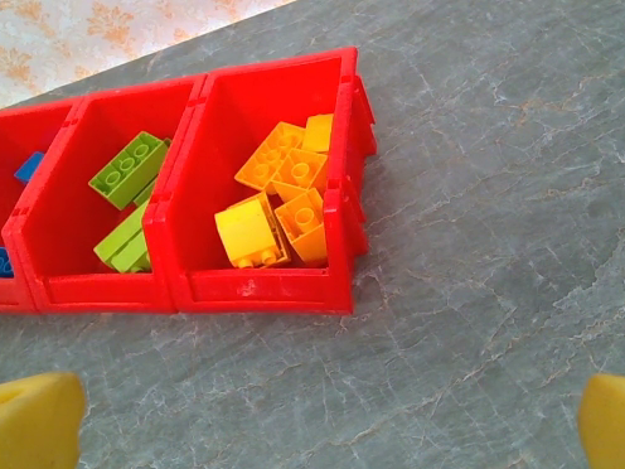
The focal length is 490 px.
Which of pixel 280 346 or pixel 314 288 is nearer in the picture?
pixel 314 288

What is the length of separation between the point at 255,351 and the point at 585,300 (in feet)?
0.68

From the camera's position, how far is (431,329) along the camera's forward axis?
29.9cm

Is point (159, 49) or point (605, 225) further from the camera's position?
point (159, 49)

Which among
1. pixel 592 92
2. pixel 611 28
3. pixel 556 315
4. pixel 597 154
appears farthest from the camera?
pixel 611 28

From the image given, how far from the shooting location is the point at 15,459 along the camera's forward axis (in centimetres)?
7.8

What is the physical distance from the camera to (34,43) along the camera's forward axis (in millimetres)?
596

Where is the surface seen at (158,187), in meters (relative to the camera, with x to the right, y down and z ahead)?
(-0.101, -0.031, 0.327)

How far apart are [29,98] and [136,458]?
50.6 centimetres

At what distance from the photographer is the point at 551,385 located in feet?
0.86

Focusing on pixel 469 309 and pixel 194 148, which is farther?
pixel 194 148

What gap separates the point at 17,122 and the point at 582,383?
1.621 ft

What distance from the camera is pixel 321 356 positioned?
31.4 cm

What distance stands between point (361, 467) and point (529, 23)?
375mm

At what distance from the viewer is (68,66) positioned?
2.045 ft

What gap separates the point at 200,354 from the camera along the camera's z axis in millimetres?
344

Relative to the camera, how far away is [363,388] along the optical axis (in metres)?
0.29

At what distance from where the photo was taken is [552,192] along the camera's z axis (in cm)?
32.0

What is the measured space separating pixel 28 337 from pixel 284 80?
289 mm

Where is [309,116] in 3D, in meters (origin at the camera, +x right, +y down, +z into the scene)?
(-0.002, -0.094, 0.391)

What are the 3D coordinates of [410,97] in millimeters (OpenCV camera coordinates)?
(83, -116, 408)

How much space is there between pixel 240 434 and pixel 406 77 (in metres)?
0.31

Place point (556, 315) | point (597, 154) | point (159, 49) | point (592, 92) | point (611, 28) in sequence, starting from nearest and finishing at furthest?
point (556, 315) → point (597, 154) → point (592, 92) → point (611, 28) → point (159, 49)
